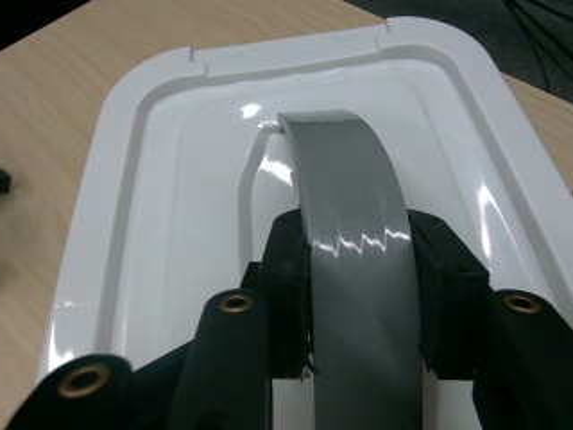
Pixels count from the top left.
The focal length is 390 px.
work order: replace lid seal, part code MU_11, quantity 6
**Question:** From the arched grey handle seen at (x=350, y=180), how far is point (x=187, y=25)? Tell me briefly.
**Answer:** Approximately 39.3 centimetres.

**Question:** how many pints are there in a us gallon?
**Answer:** there are 8 us pints in a us gallon.

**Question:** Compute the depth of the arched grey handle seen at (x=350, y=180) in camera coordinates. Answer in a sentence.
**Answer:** I'd say 9.8 centimetres.

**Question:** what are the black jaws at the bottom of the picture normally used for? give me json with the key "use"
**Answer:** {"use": "gripping and holding objects"}

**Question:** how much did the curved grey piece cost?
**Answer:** can't tell from the photo

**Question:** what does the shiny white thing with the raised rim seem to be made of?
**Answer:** it looks like it's made of glossy plastic.

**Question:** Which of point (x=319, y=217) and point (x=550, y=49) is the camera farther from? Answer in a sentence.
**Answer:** I think point (x=550, y=49).

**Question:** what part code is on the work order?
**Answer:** the part code on the work order is MU_11.

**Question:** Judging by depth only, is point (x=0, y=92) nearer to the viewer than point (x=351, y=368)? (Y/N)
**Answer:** N

